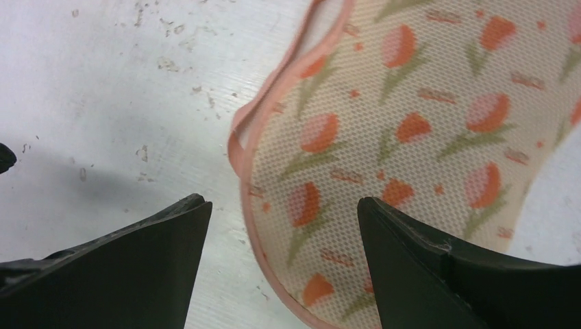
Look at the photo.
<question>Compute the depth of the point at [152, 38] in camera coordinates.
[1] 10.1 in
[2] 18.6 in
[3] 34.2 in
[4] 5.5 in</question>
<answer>[1]</answer>
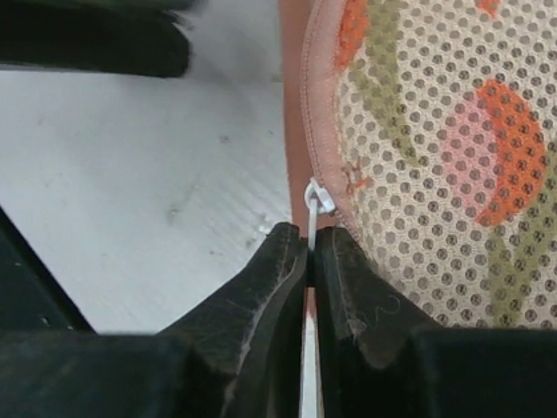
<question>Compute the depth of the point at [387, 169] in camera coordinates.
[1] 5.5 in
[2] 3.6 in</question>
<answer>[1]</answer>
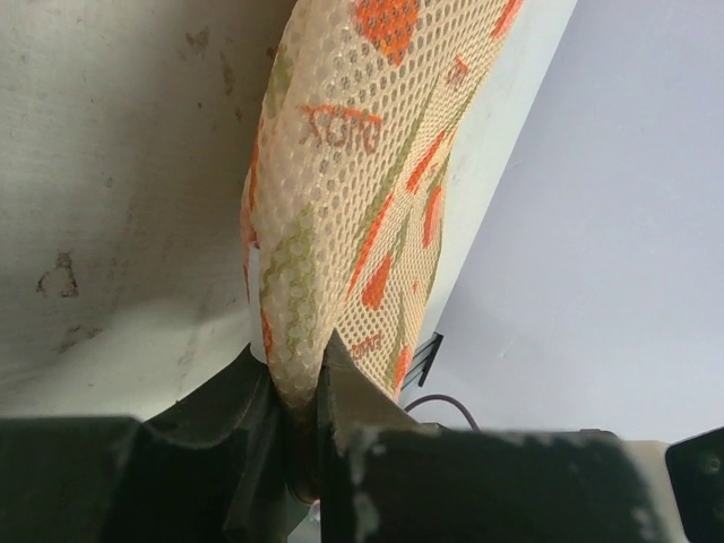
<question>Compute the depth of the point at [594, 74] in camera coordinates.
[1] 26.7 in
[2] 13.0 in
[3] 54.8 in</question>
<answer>[1]</answer>
